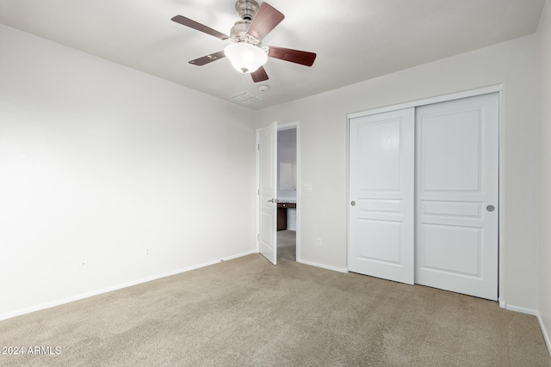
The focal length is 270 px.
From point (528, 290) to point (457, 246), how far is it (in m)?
0.62

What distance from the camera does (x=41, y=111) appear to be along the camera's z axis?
2.49m

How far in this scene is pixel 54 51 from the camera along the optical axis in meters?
2.57

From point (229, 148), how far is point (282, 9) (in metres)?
2.45

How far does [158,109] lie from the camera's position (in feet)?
11.0

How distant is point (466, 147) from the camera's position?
110 inches

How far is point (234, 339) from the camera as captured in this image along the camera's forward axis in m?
2.00

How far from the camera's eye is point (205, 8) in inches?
80.7

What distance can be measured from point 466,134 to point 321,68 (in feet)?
5.50

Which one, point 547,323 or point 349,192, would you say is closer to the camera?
point 547,323

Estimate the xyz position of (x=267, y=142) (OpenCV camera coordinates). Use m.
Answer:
(-0.13, -0.64, 4.20)

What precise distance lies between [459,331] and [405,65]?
2641mm

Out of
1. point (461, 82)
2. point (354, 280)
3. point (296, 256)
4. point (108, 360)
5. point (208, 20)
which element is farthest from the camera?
point (296, 256)

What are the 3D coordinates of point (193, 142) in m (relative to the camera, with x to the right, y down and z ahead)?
(-1.14, -0.57, 3.73)

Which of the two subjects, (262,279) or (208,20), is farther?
(262,279)

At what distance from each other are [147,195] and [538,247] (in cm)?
394

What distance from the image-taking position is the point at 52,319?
229 centimetres

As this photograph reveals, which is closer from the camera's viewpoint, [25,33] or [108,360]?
[108,360]

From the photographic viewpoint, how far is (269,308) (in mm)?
2498

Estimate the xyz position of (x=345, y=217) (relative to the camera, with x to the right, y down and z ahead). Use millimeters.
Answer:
(938, 449, 3611)

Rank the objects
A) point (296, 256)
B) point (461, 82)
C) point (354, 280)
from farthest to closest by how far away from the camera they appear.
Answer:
1. point (296, 256)
2. point (354, 280)
3. point (461, 82)

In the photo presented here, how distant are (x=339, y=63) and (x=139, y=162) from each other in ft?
8.38

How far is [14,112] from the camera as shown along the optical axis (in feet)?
7.72
